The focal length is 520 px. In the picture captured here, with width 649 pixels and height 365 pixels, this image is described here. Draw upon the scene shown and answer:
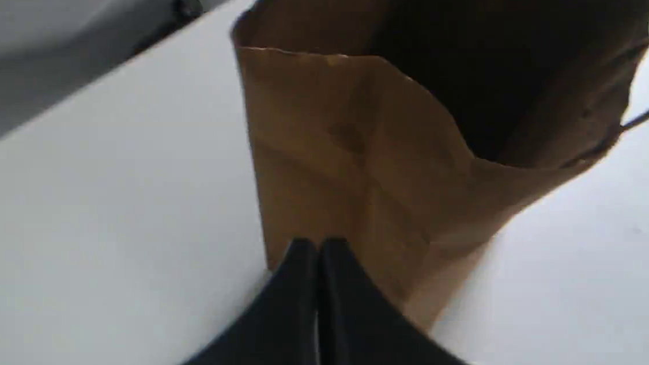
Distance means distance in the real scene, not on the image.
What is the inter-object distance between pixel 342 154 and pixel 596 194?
0.33 meters

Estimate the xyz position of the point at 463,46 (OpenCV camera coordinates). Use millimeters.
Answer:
(97, -95, 362)

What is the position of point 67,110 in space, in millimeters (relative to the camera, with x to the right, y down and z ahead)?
(-291, -82, 583)

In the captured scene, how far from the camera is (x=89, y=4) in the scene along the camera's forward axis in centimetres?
108.8

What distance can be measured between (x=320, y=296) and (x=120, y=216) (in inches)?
18.01

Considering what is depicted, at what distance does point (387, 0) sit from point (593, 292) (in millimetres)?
308

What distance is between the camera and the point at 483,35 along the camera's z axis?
1.131ft

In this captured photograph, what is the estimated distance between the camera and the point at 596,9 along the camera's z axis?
27.7 cm

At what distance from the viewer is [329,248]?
0.11 meters

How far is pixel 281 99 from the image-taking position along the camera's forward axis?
26.6 centimetres

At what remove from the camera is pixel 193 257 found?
1.590ft

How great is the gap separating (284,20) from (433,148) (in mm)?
118

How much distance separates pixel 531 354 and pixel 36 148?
52.1 centimetres

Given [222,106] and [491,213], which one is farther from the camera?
[222,106]

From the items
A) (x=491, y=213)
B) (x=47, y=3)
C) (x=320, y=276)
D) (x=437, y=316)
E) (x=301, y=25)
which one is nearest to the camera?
(x=320, y=276)

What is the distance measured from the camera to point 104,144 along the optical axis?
55.5 cm

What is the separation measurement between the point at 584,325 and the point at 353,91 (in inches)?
12.58

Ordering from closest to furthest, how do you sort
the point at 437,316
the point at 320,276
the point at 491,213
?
1. the point at 320,276
2. the point at 491,213
3. the point at 437,316

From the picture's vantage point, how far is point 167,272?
1.567 ft

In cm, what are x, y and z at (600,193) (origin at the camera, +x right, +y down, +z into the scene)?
(26.4, 1.0, 51.0)

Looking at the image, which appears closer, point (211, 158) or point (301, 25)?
point (301, 25)

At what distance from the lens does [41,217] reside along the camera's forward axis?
51.1 centimetres

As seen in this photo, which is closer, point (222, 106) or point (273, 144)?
point (273, 144)
